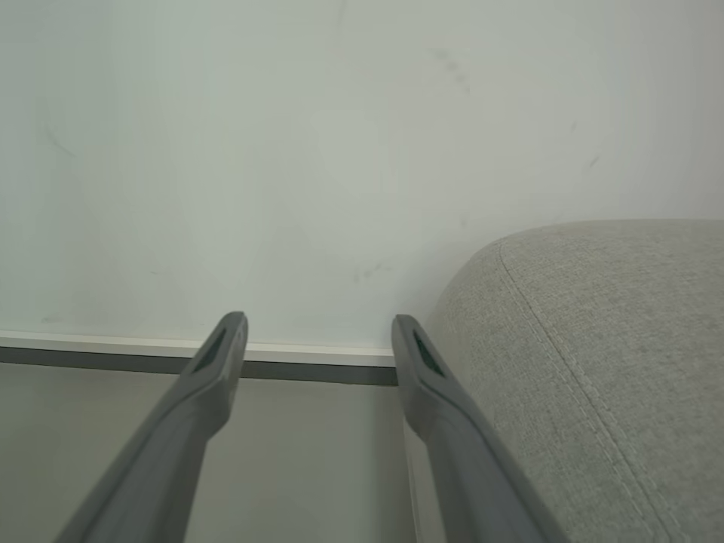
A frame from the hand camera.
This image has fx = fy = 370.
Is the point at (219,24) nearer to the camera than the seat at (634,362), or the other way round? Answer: the seat at (634,362)
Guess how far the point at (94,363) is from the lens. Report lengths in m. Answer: 0.542 m
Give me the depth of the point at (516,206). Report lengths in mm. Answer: 437 mm
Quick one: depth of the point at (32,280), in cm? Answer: 47.3 cm
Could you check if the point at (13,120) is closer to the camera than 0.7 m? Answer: yes
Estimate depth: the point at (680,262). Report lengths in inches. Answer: 8.7 in
